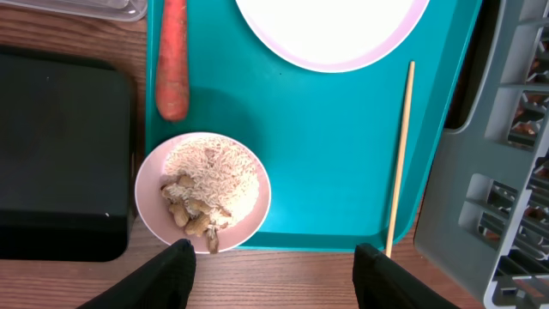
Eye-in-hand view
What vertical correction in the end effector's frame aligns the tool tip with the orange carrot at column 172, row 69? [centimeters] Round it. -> Up: 3 centimeters
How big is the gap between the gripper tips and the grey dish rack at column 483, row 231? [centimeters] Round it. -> About 27 centimeters
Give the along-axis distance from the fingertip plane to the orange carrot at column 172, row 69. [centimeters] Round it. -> About 17 centimeters
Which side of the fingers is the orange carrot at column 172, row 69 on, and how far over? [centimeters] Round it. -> Left: 9 centimeters
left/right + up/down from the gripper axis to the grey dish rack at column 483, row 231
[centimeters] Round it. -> Right: 20 centimeters, down: 11 centimeters
